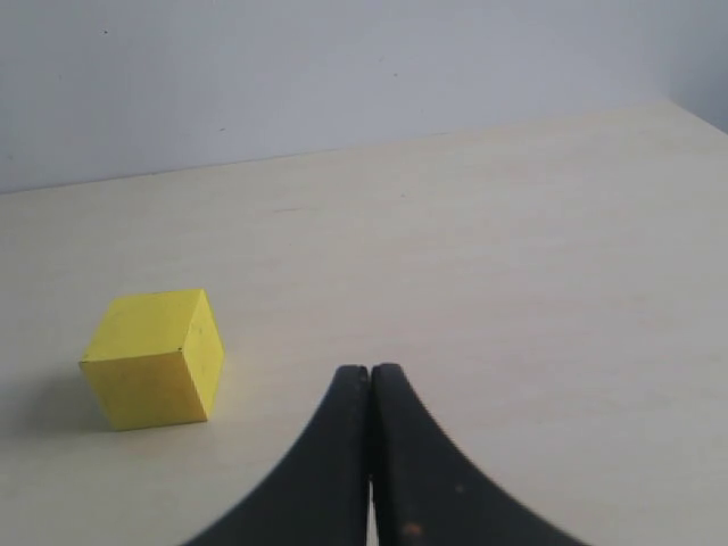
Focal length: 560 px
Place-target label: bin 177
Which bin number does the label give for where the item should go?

Bin 177

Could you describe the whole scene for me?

A plain yellow cube rests on the left side of a light, wood-toned surface that is otherwise empty. Two dark gripper fingers, nearly touching, come up from the bottom of the picture. Behind the surface is a plain, pale grey-blue background.

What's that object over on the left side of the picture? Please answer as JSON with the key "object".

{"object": "yellow cube"}

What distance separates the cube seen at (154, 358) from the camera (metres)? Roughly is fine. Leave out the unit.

0.31

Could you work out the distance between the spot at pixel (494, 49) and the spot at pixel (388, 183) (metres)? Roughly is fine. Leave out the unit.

0.20

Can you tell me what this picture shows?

A yellow cube sits on a pale wooden-looking surface, with dark gripper fingers reaching in from the bottom of the view.

